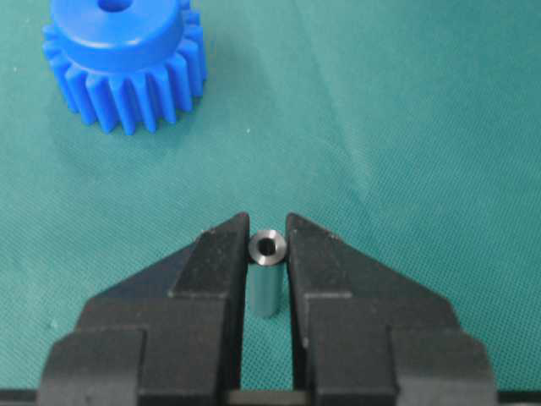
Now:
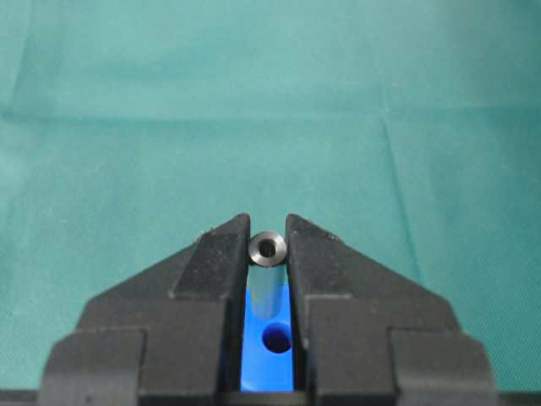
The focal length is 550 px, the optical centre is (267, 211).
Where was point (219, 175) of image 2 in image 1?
out of view
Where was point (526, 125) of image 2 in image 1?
out of view
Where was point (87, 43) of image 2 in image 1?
out of view
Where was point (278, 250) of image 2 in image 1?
moved
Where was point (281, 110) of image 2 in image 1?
out of view
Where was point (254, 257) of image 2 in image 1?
moved
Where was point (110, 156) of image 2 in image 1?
out of view
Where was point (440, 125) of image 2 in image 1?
out of view
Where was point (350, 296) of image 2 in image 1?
on the gripper
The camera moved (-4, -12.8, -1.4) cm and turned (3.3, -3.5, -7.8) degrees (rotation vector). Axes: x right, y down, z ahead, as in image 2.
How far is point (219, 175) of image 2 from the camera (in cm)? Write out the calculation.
In image 1: out of view, so can't triangulate
Estimated depth ≈ 32.7 cm
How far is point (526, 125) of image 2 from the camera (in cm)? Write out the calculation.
In image 1: out of view, so can't triangulate
Estimated depth ≈ 36.0 cm
